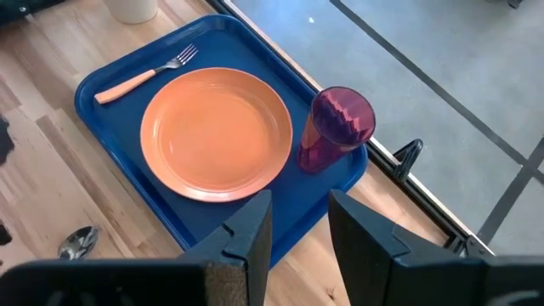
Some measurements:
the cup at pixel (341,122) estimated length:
12 centimeters
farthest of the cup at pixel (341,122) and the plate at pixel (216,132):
the plate
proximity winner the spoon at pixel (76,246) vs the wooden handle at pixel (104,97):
the spoon
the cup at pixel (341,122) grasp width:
8 centimeters
